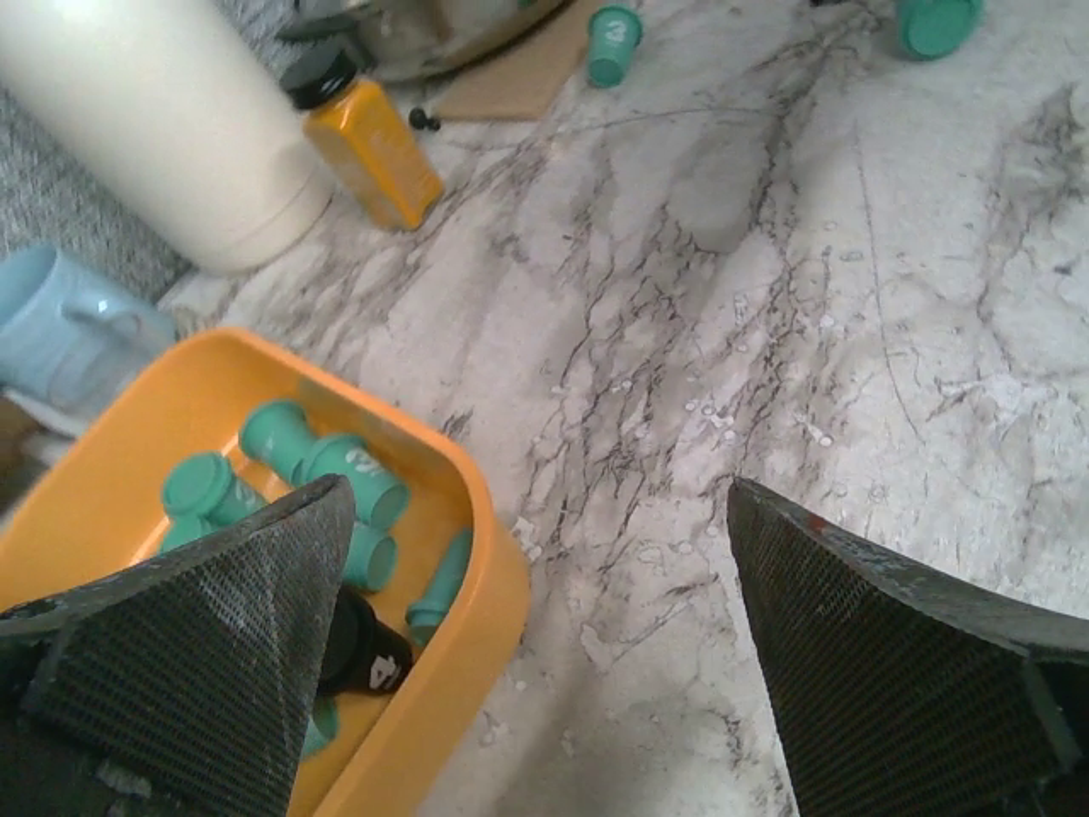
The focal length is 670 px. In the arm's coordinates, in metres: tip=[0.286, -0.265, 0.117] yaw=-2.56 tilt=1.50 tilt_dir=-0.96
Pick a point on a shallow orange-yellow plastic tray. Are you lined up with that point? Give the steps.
Shallow orange-yellow plastic tray: at (92, 519)
Going straight down, the gripper lands at: (646, 633)
Gap right in the picture ~ -0.265 m
Gap up in the picture ~ 0.075 m
Picture right, in the arm's axes = (cos(yaw), sin(yaw)) = (cos(-2.56), sin(-2.56)) = (-0.836, -0.549)
Picture up, in the arm's axes = (-sin(yaw), cos(yaw)) = (0.549, -0.836)
Move = gap right * picture right + gap up * picture up = -0.265 * (-0.836, -0.549) + 0.075 * (0.549, -0.836) = (0.263, 0.083) m
Goal = tip + move = (0.286, -0.265) + (0.263, 0.083) = (0.549, -0.182) m
Length of the move = sqrt(0.263**2 + 0.083**2) = 0.276 m
Lined up (within 0.02 m)? 0.276 >= 0.02, so no
